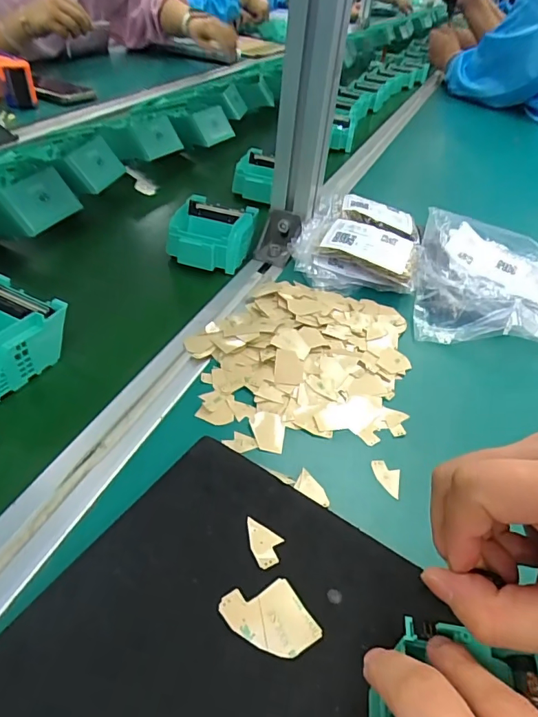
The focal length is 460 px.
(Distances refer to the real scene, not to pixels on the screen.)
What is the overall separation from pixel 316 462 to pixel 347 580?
0.252 ft

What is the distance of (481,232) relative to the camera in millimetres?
495

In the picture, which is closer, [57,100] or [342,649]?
[342,649]

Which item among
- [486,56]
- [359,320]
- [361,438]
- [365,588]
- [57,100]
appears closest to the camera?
[365,588]

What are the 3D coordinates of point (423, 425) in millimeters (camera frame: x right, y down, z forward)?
(109, 47, 327)

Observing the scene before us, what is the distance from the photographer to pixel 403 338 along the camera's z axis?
1.287 feet

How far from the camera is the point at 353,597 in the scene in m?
0.223

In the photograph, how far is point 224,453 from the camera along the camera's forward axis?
0.912 feet

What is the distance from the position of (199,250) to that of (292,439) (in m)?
0.216

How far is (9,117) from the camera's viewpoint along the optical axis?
2.268ft

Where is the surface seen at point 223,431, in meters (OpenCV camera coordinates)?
(-0.029, 0.048, 0.301)

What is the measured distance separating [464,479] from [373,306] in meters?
0.279

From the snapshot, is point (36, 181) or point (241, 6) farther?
point (241, 6)

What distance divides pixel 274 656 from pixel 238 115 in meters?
0.765

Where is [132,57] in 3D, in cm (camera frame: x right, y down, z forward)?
(-32.1, -70.7, 108.9)

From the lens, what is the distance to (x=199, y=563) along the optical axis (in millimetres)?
229

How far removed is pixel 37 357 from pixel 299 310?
7.94 inches

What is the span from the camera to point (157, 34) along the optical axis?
107.5cm

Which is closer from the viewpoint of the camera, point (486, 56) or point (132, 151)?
point (132, 151)

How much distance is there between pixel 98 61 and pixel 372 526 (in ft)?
3.716

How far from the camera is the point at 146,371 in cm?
33.9

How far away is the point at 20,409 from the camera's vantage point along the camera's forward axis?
0.307m

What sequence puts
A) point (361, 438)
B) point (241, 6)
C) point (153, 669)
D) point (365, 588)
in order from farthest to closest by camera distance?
point (241, 6), point (361, 438), point (365, 588), point (153, 669)
